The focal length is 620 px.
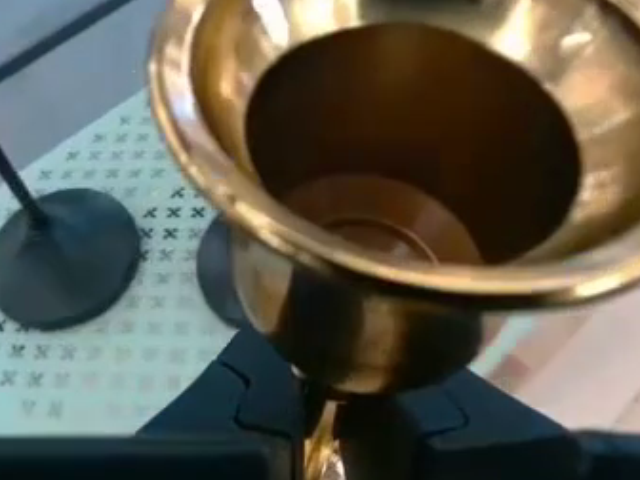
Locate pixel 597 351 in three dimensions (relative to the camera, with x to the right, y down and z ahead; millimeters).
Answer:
(167, 67, 396)

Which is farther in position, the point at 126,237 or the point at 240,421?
the point at 126,237

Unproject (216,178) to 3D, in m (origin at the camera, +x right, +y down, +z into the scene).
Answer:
(-0.009, -0.005, 0.051)

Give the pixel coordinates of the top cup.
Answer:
(448, 107)

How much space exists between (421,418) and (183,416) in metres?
0.024

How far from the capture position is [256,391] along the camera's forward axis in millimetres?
67

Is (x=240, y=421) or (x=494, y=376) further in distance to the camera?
(x=494, y=376)

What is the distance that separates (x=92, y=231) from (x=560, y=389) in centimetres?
28.5

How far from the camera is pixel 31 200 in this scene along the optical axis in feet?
0.778

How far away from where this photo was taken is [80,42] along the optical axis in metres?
1.831

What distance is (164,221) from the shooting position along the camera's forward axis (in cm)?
28.8

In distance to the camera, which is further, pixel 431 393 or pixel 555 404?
pixel 555 404

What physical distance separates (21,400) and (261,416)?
21.8 centimetres

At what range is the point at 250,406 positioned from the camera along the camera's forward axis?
64 mm

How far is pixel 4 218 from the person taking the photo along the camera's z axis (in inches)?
11.49

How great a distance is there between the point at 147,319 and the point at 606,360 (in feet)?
0.925

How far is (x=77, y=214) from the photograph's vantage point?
271mm

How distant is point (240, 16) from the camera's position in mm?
68
